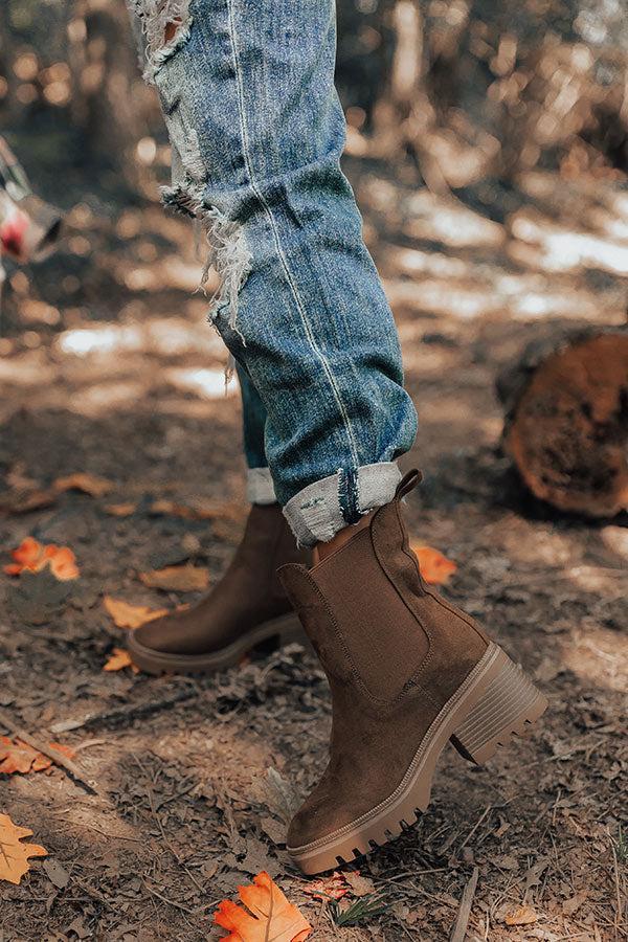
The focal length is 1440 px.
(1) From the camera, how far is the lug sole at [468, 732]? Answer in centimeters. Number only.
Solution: 122.9
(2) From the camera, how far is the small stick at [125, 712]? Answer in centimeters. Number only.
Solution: 144.8
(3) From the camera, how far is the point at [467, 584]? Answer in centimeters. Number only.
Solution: 171.5
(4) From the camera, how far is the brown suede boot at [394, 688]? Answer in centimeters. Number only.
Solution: 122.8
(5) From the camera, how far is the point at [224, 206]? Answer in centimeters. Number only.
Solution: 118.3
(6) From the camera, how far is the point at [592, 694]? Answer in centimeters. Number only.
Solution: 146.4
